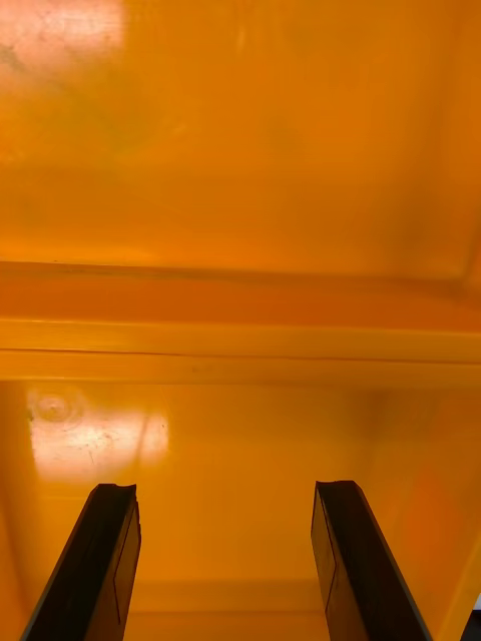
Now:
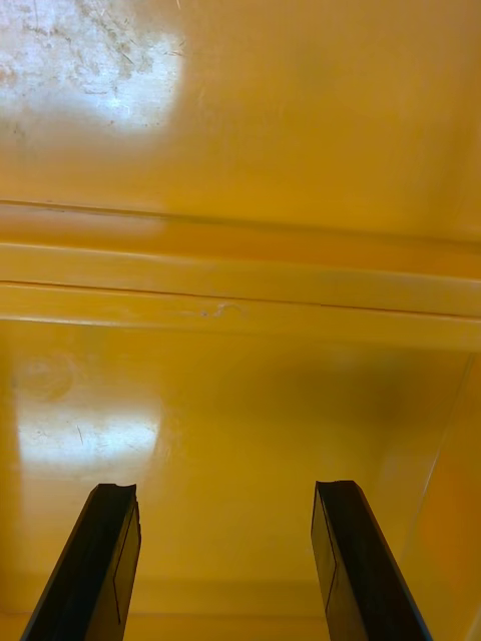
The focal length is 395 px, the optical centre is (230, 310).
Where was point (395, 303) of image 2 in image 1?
[363, 352]
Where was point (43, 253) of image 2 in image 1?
[55, 325]
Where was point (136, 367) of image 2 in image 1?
[140, 399]
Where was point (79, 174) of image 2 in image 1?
[80, 235]
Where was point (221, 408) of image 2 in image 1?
[219, 431]
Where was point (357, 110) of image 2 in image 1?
[328, 169]
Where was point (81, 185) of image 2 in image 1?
[83, 245]
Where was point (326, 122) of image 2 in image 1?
[301, 180]
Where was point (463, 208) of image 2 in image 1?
[430, 249]
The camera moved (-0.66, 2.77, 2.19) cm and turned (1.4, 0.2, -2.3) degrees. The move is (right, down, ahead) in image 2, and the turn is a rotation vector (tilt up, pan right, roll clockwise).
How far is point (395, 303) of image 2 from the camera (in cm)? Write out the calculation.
Match in image 1: (363, 352)
Lens distortion: small
With the camera's turn undone = (363, 352) rotated by (-1.4, -0.2, 2.3) degrees = (360, 367)
Parallax in y = 367 - 303 = 64 px
Pixels from centre = 367 - 310 = 57 px
Depth = (focal length * move down - pixels from centre * move ahead) / parallax = (395 * 2.77 - 57 * 2.19) / 64 = (1094.15 - 124.83) / 64 = 969.32 / 64 = 15.1 cm
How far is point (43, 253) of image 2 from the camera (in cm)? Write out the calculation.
Match in image 1: (55, 325)
Lens distortion: small
With the camera's turn undone = (55, 325) rotated by (-1.4, -0.2, 2.3) degrees = (53, 328)
Parallax in y = 328 - 253 = 75 px
Pixels from centre = 328 - 310 = 18 px
Depth = (focal length * move down - pixels from centre * move ahead) / parallax = (395 * 2.77 - 18 * 2.19) / 75 = (1094.15 - 39.42) / 75 = 1054.73 / 75 = 14.1 cm
